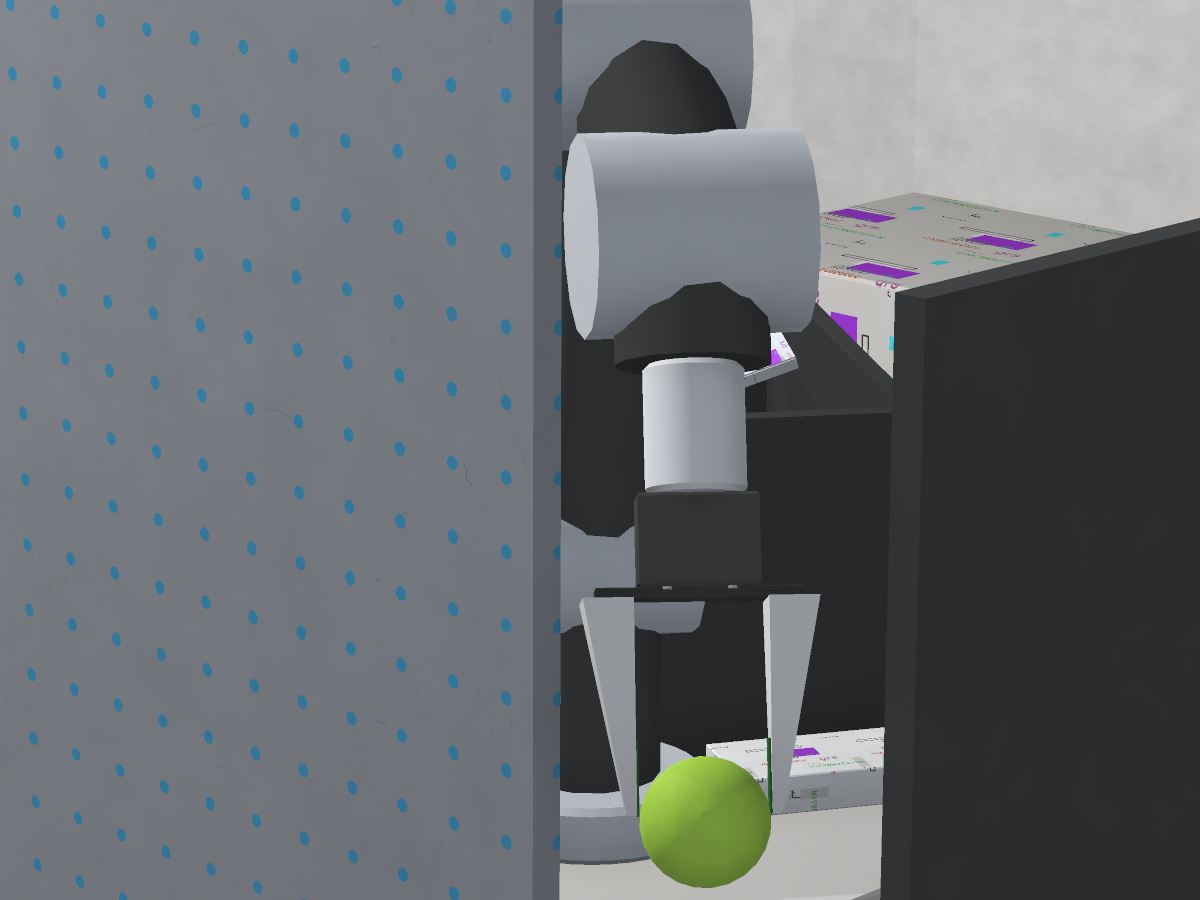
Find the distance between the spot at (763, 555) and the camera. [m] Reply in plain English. The camera is 2.60 metres from the spot at (763, 555).
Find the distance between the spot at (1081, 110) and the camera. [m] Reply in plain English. The camera is 5.36 metres from the spot at (1081, 110).
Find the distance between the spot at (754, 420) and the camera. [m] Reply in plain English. The camera is 2.58 metres from the spot at (754, 420).
